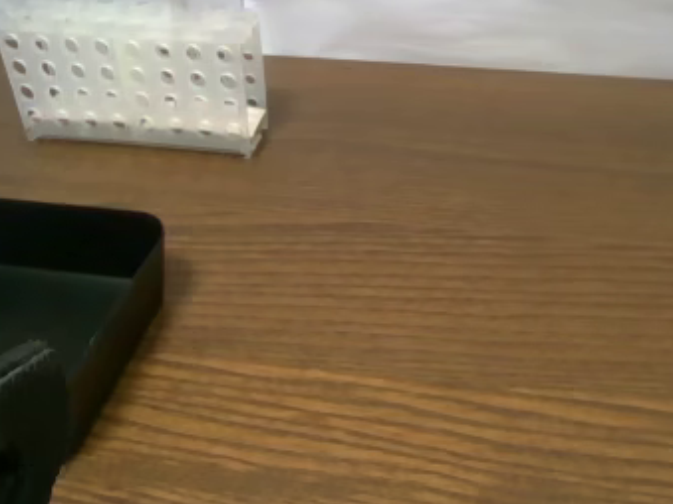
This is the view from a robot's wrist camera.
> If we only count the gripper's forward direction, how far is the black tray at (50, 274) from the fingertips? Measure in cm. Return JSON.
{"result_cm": 21.8}
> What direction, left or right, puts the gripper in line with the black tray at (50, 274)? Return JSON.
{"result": "left"}
